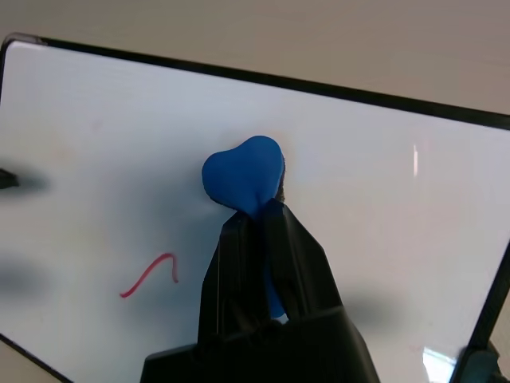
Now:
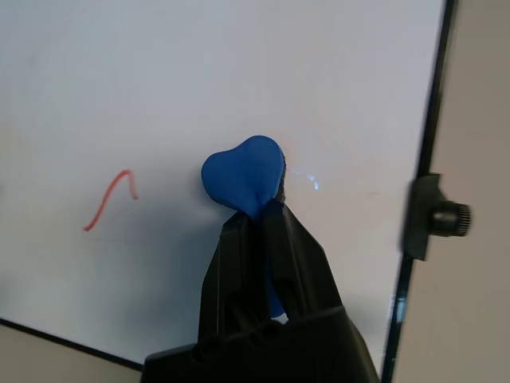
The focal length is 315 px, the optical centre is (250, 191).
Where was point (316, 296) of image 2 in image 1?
on the gripper
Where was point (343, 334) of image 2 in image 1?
on the gripper
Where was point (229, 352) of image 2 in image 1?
on the gripper
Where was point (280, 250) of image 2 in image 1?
on the gripper
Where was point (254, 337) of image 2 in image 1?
on the gripper
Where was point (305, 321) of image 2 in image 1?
on the gripper
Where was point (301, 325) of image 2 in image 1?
on the gripper
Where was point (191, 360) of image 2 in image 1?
on the gripper
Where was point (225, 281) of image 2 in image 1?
on the gripper
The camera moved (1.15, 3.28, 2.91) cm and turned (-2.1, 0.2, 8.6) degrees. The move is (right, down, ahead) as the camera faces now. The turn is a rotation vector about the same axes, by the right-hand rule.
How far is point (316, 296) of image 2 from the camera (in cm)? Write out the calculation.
Match in image 1: it moves with the camera, so can't triangulate
Depth: about 8.0 cm
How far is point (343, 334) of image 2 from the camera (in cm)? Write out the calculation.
Match in image 1: it moves with the camera, so can't triangulate
Depth: about 6.3 cm
